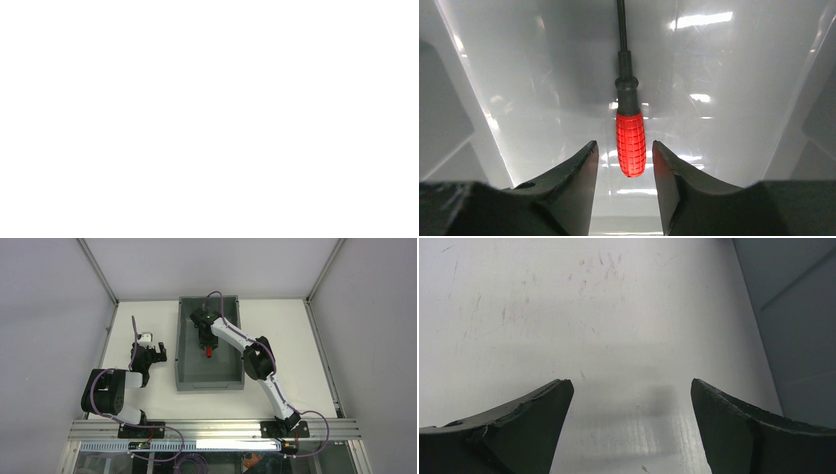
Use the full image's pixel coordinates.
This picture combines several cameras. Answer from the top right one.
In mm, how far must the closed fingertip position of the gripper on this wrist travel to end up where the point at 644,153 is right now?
27

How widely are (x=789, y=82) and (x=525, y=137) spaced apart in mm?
214

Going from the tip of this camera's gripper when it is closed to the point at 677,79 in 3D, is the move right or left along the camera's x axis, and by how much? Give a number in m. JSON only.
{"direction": "right", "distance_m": 0.038}

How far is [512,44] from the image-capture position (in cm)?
14.4

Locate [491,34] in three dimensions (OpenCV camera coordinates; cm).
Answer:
(-9.1, -5.7, 14.1)

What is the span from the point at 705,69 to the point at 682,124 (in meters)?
0.047

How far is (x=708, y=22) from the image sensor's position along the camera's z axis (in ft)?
0.442

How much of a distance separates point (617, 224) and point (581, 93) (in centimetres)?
17.0

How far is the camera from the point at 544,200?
5.5cm

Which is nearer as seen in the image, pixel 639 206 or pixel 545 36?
pixel 545 36

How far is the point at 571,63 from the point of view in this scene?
15.0 centimetres

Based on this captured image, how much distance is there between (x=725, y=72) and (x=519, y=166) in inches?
7.77

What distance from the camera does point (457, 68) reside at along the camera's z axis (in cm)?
14.8

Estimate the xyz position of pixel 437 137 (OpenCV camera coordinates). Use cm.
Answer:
(-12.4, 1.1, 13.7)

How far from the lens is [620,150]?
0.166 metres

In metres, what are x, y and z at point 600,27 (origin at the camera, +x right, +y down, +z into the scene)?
(-0.018, -0.060, 0.138)

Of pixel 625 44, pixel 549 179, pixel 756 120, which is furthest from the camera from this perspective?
pixel 756 120

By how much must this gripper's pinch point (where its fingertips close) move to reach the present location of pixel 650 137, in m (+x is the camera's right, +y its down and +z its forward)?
(0.021, -0.003, 0.033)

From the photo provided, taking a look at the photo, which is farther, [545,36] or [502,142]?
[502,142]

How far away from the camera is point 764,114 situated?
0.168m

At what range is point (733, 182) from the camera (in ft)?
0.685

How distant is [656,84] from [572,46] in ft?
0.211

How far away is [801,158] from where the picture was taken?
165 mm

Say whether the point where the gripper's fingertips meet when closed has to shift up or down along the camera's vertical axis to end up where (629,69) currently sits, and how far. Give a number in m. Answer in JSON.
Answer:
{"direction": "up", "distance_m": 0.053}

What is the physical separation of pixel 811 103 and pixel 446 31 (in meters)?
0.257

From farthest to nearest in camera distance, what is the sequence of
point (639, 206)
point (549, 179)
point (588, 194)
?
point (639, 206)
point (588, 194)
point (549, 179)

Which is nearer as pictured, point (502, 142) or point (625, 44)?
point (625, 44)
